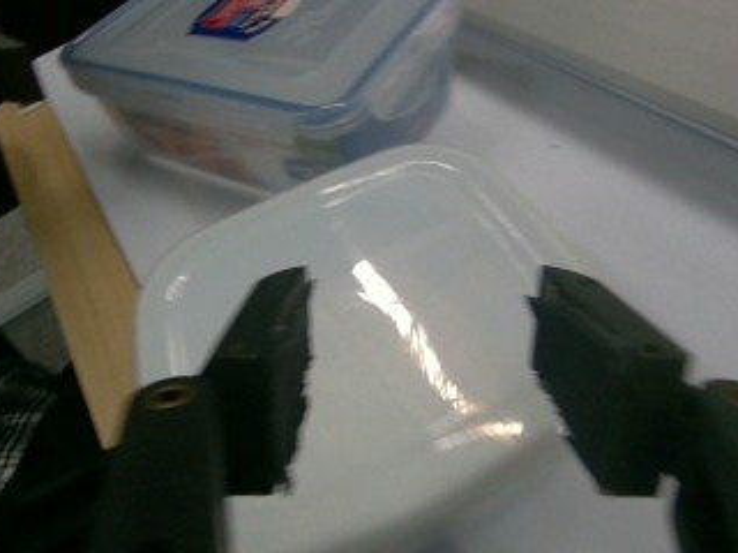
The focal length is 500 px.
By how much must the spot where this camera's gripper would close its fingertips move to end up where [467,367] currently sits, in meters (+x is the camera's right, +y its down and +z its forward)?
(0.026, 0.029, 0.080)

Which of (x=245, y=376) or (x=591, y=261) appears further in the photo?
(x=591, y=261)

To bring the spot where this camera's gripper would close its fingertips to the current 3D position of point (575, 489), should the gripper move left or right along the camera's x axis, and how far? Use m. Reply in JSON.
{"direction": "right", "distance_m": 0.056}

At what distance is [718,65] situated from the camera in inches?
9.59

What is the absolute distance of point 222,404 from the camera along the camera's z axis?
7.3cm

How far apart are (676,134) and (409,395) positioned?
0.608ft

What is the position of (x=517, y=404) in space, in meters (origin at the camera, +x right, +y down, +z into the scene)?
(0.054, 0.047, 0.182)

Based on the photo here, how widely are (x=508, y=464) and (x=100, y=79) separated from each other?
26.1 centimetres

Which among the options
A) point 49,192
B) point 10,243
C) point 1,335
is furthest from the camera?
point 10,243

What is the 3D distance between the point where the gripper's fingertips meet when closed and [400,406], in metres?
0.089

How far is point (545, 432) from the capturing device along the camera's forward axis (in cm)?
17.4

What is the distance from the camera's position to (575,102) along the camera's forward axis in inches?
10.63

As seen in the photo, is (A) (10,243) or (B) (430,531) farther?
(A) (10,243)

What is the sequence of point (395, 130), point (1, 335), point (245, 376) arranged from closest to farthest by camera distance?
point (245, 376)
point (395, 130)
point (1, 335)

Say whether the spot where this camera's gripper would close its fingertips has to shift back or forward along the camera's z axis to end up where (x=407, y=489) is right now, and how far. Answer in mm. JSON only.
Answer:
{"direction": "forward", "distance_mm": 61}

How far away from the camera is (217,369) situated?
0.074 metres

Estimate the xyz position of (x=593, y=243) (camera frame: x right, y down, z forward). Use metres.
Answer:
(0.098, -0.015, 0.215)

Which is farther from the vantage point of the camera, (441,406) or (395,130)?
(395,130)

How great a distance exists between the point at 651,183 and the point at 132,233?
0.876ft

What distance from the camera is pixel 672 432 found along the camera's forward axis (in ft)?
0.230

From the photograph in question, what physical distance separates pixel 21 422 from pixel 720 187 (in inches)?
15.45

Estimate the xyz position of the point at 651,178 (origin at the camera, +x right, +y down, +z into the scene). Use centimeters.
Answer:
(13.2, -4.6, 22.9)

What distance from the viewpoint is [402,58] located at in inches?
8.42

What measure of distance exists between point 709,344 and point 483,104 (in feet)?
0.563

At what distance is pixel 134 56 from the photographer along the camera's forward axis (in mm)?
249

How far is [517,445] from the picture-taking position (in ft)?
0.569

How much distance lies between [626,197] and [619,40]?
10.5 cm
